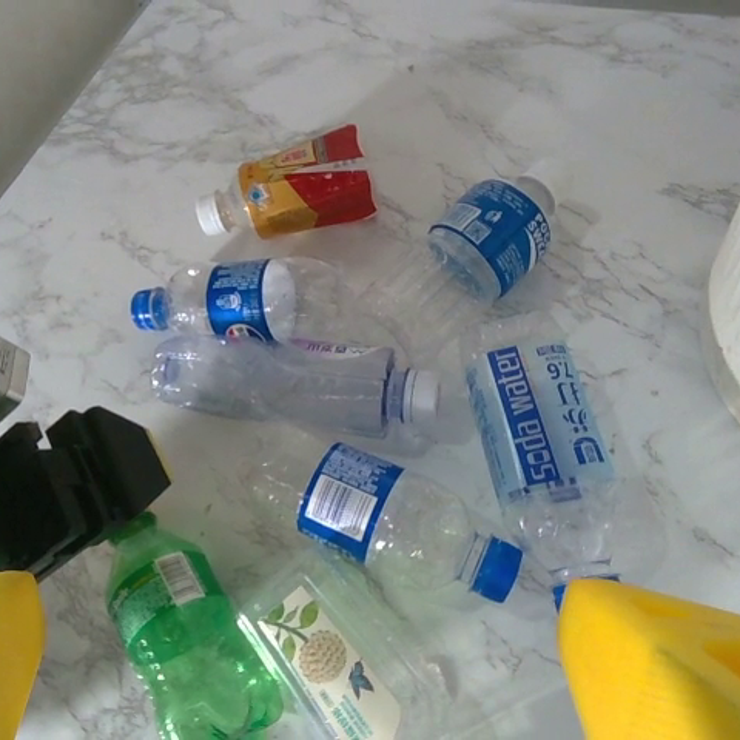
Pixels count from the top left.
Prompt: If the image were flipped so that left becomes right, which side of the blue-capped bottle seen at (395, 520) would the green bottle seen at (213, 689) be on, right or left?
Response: right

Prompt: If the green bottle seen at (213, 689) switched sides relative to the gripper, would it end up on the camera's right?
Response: yes

